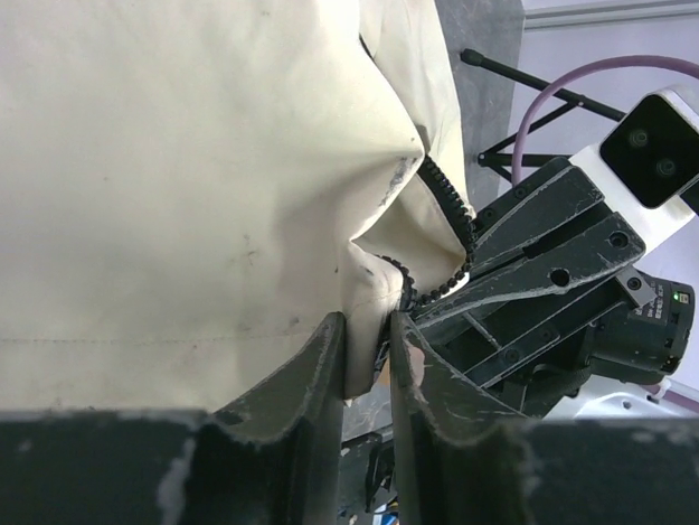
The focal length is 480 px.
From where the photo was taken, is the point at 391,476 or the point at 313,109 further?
the point at 391,476

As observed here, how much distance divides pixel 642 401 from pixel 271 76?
30.8 centimetres

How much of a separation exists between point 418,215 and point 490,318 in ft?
0.269

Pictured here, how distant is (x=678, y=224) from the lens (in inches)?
8.61

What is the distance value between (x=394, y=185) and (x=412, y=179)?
0.035 feet

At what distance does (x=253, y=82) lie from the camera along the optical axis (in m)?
0.161

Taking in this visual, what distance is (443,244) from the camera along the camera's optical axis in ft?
0.544

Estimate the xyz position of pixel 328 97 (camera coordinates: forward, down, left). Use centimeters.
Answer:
(16.0, -5.4, 0.7)

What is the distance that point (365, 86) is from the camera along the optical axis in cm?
16.0

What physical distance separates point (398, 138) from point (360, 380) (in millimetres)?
80

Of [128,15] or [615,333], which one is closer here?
[128,15]

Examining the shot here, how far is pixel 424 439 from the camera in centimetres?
6.1

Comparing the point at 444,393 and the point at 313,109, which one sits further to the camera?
the point at 313,109

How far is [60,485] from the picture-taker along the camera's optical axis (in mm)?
31

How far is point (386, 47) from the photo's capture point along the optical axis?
38.1 centimetres

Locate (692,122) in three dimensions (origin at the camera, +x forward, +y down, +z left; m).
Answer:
(0.201, -0.061, -0.149)

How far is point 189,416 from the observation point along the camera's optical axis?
35mm

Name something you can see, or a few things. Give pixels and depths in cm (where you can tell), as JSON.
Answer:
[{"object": "cream fabric", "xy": [114, 161]}, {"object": "zipper teeth", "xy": [443, 199], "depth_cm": 16.3}]
